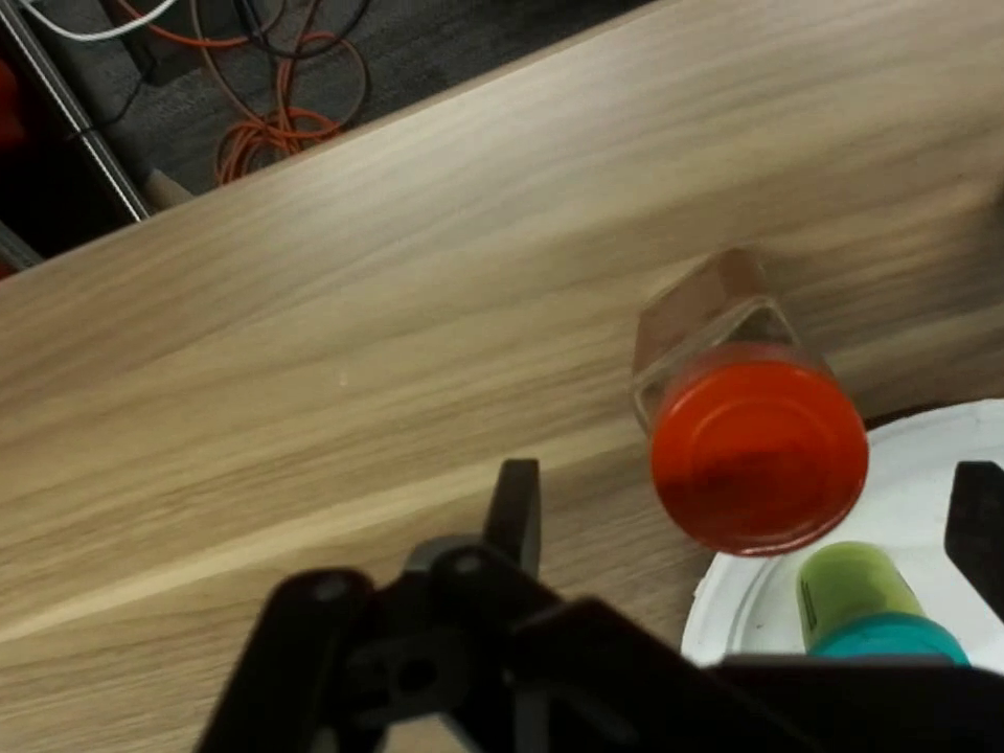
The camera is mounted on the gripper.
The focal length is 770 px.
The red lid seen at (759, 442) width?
1.7 inches
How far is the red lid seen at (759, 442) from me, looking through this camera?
6.0 inches
